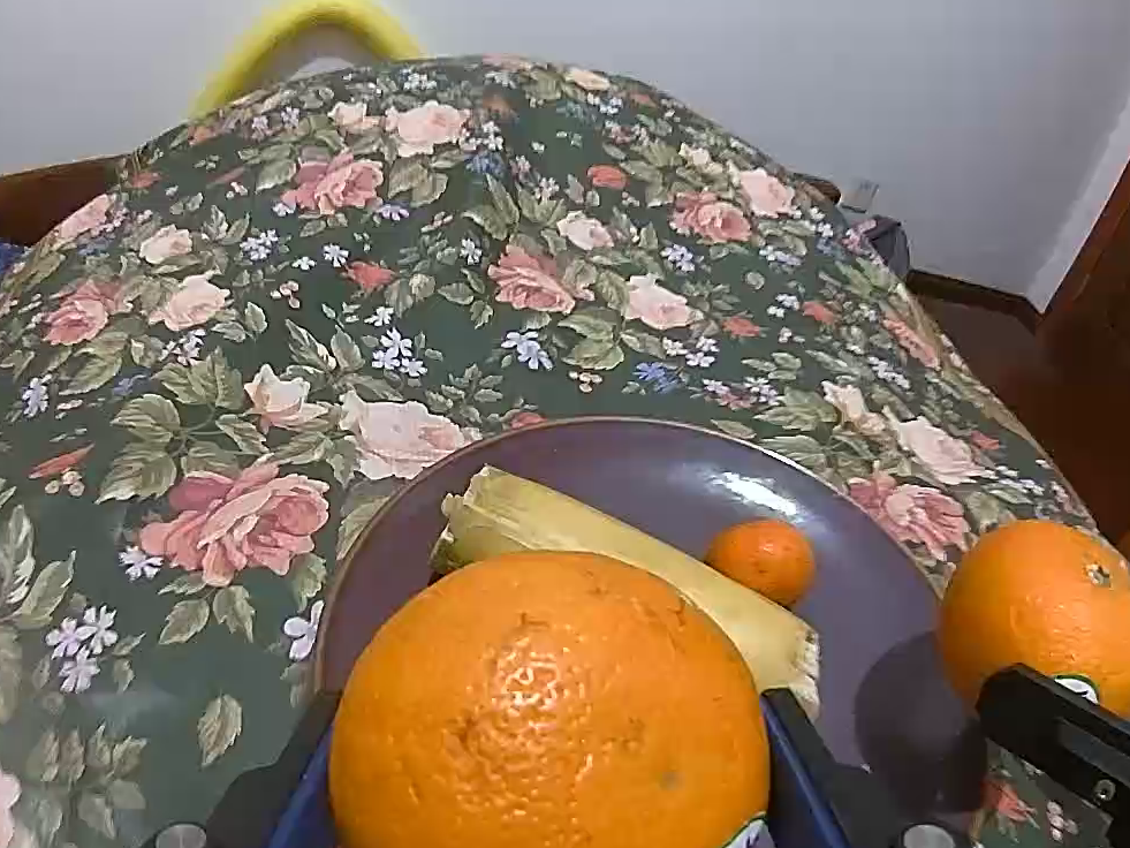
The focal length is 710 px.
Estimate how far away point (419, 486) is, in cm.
21.4
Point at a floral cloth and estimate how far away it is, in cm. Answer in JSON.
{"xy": [189, 377], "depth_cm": 24.1}
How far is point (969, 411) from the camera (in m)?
0.372
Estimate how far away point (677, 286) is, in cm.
39.2
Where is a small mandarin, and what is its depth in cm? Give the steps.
Location: (761, 561)
Endpoints: (723, 531), (813, 579)
Apparent size = sqrt((813 - 723)^2 + (579 - 531)^2) = 102 px
Physical size: about 3.1 cm
Distance = focal length * physical size / apparent size = 710 * 3.1 / 102 = 21.6 cm
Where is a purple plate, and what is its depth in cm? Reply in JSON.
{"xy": [873, 584], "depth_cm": 22.1}
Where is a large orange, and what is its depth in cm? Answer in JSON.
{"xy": [551, 769], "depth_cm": 8.1}
